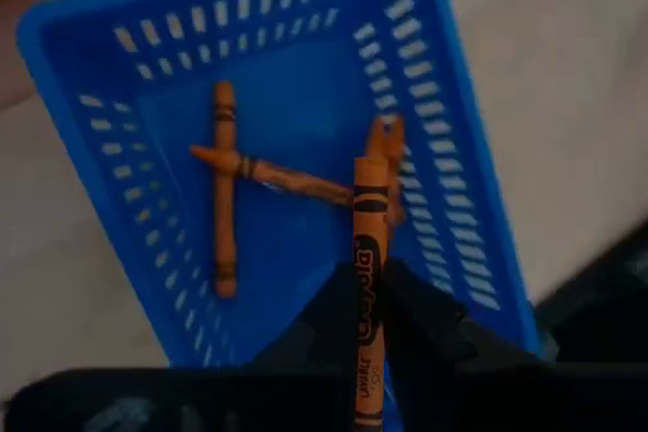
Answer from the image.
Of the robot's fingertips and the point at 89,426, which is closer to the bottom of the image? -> The point at 89,426.
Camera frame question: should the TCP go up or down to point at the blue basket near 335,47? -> Up.
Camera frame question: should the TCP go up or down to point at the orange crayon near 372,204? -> Up.
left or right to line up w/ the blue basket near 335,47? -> Left.
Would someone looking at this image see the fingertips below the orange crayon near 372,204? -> Yes.
